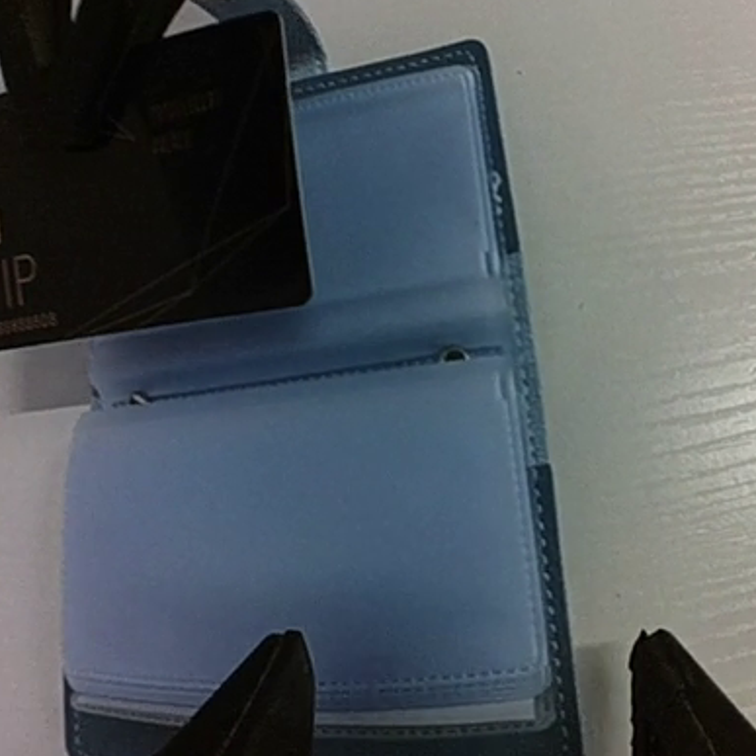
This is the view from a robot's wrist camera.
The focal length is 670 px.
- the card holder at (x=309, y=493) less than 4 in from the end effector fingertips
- yes
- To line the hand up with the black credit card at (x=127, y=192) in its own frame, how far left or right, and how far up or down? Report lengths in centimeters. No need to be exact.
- left 6 cm, up 6 cm
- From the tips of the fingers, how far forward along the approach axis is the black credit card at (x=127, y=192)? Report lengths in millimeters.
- 51 mm
